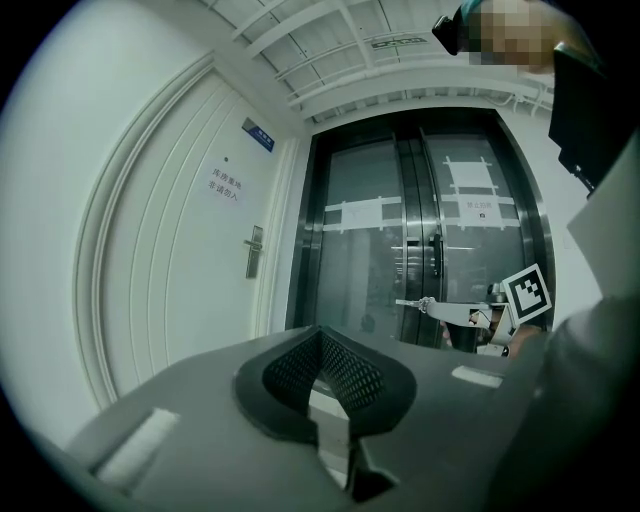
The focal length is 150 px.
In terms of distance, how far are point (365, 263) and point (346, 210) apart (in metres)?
0.457

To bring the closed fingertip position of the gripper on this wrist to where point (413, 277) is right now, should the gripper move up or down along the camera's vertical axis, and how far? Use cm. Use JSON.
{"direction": "down", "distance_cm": 10.0}

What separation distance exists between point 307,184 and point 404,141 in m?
0.934

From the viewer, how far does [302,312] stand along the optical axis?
1163mm

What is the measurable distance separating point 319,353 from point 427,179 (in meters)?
1.249

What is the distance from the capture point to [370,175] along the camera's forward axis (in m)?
1.132

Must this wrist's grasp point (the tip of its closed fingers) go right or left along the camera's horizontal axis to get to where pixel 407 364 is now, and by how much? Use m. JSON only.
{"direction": "right", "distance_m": 0.033}

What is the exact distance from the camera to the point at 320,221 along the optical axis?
4.164 ft

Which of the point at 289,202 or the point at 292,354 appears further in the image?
the point at 289,202

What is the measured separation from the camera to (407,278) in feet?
2.800

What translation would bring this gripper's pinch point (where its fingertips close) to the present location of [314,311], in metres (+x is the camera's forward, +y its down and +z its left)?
(1.029, 0.412, 0.051)

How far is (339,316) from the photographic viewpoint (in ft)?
3.432

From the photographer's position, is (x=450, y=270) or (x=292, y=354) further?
(x=450, y=270)

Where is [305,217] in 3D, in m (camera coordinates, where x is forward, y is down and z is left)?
(1.212, -0.289, 0.119)

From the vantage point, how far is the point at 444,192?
811 millimetres

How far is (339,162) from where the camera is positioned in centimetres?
131.6

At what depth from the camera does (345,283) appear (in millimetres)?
1073

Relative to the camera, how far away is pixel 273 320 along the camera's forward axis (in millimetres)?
1001

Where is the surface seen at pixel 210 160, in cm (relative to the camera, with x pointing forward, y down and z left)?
(60.7, -47.9, 56.8)

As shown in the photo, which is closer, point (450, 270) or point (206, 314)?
point (206, 314)

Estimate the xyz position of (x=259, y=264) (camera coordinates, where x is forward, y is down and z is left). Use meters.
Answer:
(0.927, 0.077, 0.389)

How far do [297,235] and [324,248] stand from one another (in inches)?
9.59

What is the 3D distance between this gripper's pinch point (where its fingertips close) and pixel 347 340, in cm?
2.9

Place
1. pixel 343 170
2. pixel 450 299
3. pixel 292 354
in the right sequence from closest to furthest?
1. pixel 292 354
2. pixel 450 299
3. pixel 343 170

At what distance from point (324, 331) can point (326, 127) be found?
1.891m

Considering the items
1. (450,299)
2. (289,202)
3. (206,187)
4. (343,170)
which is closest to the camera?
(206,187)

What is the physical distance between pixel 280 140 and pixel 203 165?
2.298ft
